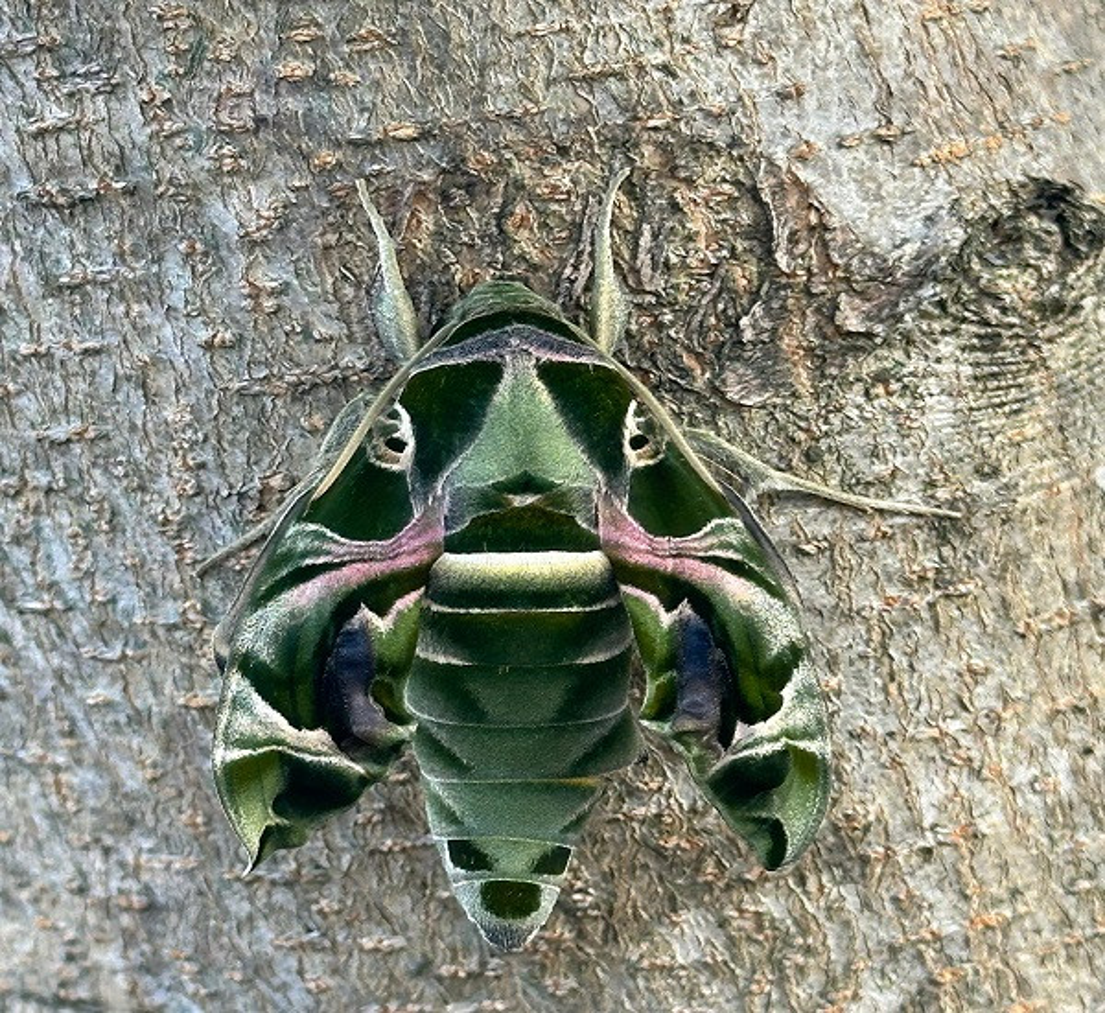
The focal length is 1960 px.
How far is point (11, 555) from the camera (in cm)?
17.0
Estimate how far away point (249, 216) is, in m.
0.160
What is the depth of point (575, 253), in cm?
15.9
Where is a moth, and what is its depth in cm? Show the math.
Pixel: (518, 603)
Edge pixels: (225, 680), (949, 514)
Size in pixels = √((949 - 225)² + (680 - 514)²) = 743 px
True size ≈ 6.2 cm
Depth = focal length · true size / size in pixels = 1960 · 6.2 / 743 = 16.4 cm
